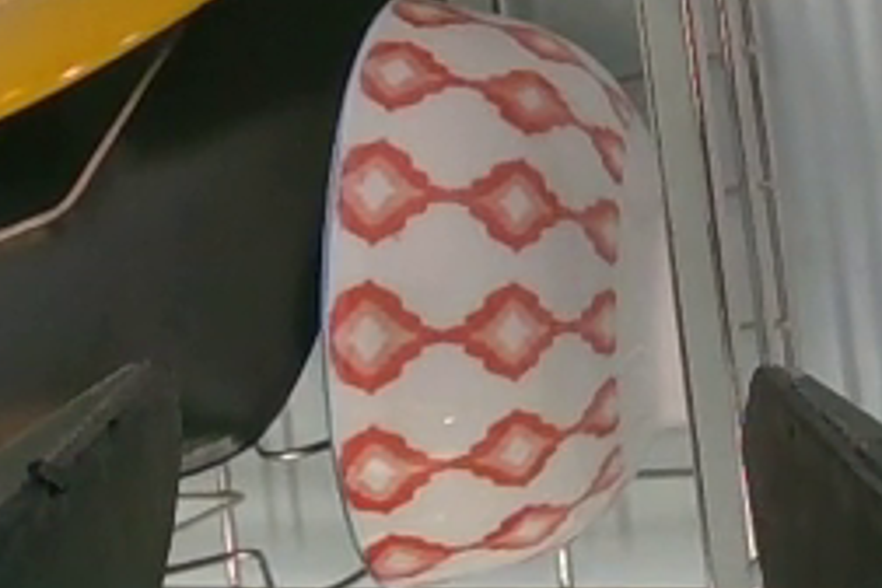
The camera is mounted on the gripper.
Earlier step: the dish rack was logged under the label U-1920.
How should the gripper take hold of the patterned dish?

Grip it gently but firmly by the rim, and lift it clear of the wires without knocking the dark item beside it.

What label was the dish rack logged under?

U-1920

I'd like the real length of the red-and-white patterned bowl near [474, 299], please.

about 0.10 m

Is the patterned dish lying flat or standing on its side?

It is standing on its side in the rack.

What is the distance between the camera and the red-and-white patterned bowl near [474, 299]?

about 0.22 m

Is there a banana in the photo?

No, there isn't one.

